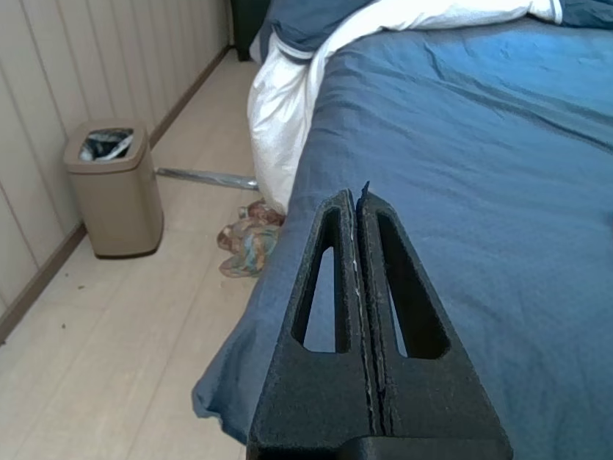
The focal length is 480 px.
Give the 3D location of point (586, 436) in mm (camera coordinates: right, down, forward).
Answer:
(222, 164, 379)

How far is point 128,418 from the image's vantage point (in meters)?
1.047

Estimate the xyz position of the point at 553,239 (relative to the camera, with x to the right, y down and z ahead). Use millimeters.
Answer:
(243, 9, 470)

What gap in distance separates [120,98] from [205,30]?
72.3cm

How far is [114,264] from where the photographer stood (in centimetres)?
135.4

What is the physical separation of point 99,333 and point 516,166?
3.420 feet

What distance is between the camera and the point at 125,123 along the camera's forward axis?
131.0cm

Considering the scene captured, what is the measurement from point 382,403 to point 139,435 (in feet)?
3.591

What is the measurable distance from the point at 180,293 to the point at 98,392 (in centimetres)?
30.8

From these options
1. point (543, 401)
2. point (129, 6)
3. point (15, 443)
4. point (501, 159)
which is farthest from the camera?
point (129, 6)

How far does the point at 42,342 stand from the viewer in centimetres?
118.1

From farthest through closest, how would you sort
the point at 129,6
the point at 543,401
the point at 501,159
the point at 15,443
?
the point at 129,6
the point at 15,443
the point at 501,159
the point at 543,401

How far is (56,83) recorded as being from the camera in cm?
122.8

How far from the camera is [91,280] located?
131.2 centimetres

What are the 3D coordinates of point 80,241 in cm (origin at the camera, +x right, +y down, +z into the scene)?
(-66.7, 3.4, 141.5)

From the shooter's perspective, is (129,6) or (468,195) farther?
(129,6)

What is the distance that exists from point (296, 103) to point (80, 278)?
2.553 feet

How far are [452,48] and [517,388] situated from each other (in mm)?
680

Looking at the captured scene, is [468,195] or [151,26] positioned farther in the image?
[151,26]

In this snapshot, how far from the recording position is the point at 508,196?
1.710 feet

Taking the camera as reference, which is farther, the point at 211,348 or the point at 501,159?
the point at 211,348

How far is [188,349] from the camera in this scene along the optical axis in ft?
3.822

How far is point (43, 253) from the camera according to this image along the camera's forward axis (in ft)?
4.239
